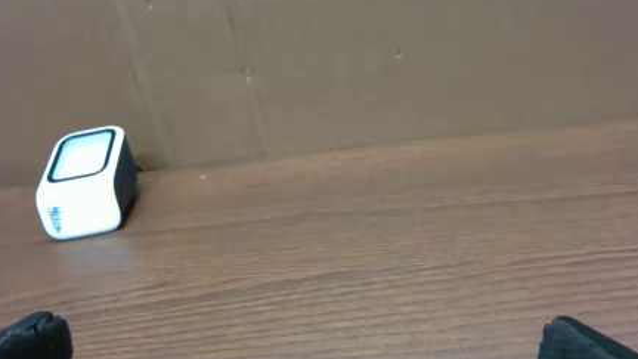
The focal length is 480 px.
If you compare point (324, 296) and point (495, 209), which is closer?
point (324, 296)

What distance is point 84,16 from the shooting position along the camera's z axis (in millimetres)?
601

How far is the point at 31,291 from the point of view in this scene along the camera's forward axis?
0.464 meters

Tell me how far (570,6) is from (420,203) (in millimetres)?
287

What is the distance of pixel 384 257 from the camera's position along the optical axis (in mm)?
420

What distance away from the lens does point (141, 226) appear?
546 millimetres

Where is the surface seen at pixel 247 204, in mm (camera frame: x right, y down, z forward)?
(-82, 28, 550)

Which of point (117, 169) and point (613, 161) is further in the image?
point (117, 169)

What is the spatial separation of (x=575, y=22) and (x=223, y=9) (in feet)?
1.348

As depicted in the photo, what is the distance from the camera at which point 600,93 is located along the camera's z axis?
0.572 m

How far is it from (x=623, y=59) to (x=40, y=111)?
2.500ft

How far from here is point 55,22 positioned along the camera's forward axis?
610 mm

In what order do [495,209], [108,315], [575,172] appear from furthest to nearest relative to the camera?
[575,172] → [495,209] → [108,315]

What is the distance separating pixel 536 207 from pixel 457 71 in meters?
0.208

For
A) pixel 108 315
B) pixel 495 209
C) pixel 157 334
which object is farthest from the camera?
pixel 495 209

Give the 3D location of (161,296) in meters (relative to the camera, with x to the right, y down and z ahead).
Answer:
(-0.139, 0.103, 0.424)

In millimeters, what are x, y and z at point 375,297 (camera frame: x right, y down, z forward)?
(44, 91, 376)

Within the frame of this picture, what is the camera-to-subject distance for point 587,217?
0.420 metres

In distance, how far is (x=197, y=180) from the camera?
0.629 meters

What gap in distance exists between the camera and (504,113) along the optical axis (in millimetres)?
596

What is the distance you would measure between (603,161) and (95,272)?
20.94 inches

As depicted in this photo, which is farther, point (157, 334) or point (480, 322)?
point (157, 334)

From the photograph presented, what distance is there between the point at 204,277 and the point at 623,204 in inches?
15.00
